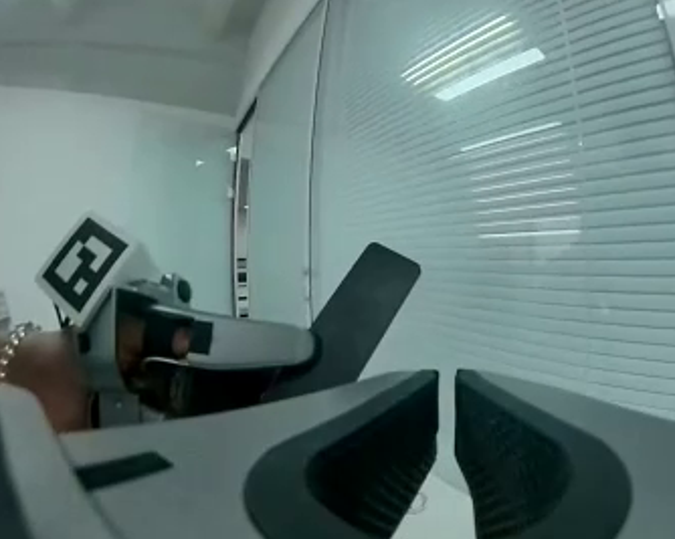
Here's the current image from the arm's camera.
Operator: Which of pixel 384,112 and pixel 645,95 is at the greater distance from the camera?
Robot: Pixel 384,112
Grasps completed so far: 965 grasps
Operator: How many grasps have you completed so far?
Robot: 965 grasps
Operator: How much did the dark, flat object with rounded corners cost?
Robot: Can't tell from the photo.
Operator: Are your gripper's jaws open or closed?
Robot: Nearly closed, with a narrow gap.
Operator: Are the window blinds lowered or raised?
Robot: The blinds are lowered.
